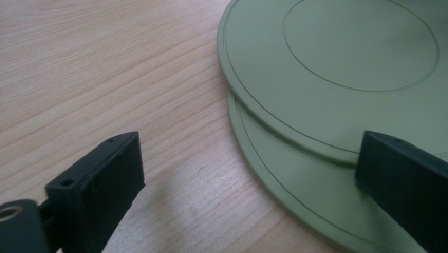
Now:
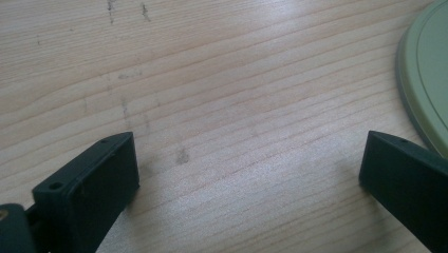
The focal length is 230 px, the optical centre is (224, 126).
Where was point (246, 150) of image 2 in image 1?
hidden
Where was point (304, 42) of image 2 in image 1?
[150, 85]
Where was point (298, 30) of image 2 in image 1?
[145, 73]
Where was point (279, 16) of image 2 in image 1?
[129, 62]
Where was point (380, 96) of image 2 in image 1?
[216, 124]
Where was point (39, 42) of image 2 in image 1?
out of view
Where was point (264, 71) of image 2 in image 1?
[109, 122]
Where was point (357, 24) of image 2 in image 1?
[201, 56]
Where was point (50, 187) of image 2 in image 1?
on the gripper
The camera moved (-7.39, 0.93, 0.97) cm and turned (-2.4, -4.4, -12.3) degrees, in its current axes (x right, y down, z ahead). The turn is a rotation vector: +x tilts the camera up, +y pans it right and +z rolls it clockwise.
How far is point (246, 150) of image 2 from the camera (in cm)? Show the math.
In image 1: hidden, so can't triangulate
Depth ~ 10.4 cm
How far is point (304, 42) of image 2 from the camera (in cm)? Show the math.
In image 1: (150, 85)
Lens distortion: small
Without the rotation = (150, 85) rotated by (2.4, 4.4, 12.3) degrees = (180, 63)
Disparity in x = 180 - 304 = -124 px
Pixels from centre = 180 - 224 = -44 px
Depth = (focal length * move right - pixels from centre * move ahead) / disparity = (230 * (-7.39) - (-44) * 0.97) / (-124) = (-1699.7 - (-42.68)) / (-124) = -1657.02 / (-124) = 13.4 cm
